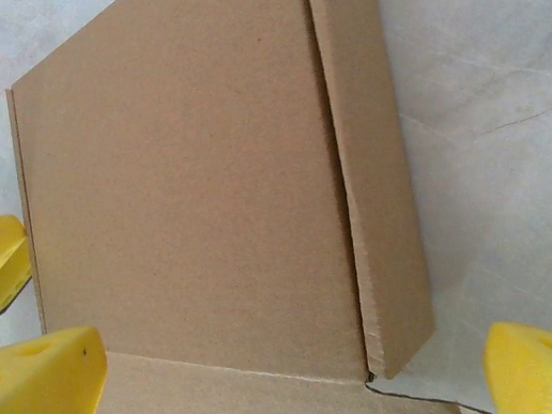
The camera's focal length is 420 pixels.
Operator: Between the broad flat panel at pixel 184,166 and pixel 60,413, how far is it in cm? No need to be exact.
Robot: 8
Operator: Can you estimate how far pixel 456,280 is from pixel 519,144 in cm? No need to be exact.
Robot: 5
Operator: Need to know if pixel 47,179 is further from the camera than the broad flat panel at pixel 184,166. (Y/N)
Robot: Y
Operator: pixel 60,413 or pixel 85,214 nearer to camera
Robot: pixel 60,413
